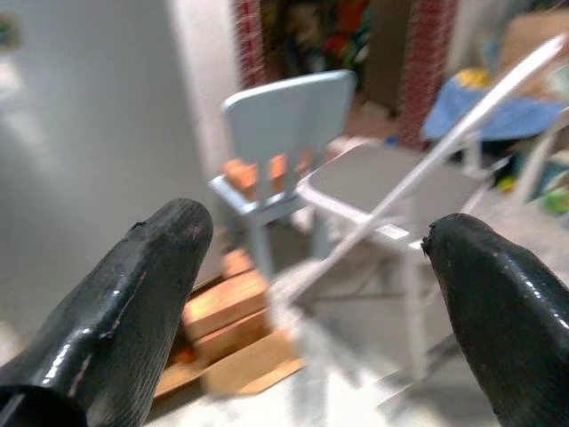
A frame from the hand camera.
Q1. If I'm looking through this camera, how far away is the point at (229, 172)? Use a full sentence.
A1. The camera's distance to the point at (229, 172) comes out to 103.2 cm.

Q2. Find the distance between the point at (218, 298) and the camera. Use a full sentence.
A2. The distance from the camera to the point at (218, 298) is 84.6 cm.

Q3. How far into the scene is the point at (349, 328), counting from the camera? Use a full sentence.
A3. The depth of the point at (349, 328) is 95.6 cm.

Q4. Estimate how far from the lens the point at (188, 239) is. Use a full sentence.
A4. The camera depth at the point at (188, 239) is 8.6 cm.

Q5. I want to know how far the point at (512, 75) is from the camera. Use a full sentence.
A5. The point at (512, 75) sits 51.8 cm from the camera.

Q6. The point at (483, 310) — depth? Use a full sentence.
A6. From the lens, the point at (483, 310) is about 7.5 cm away.

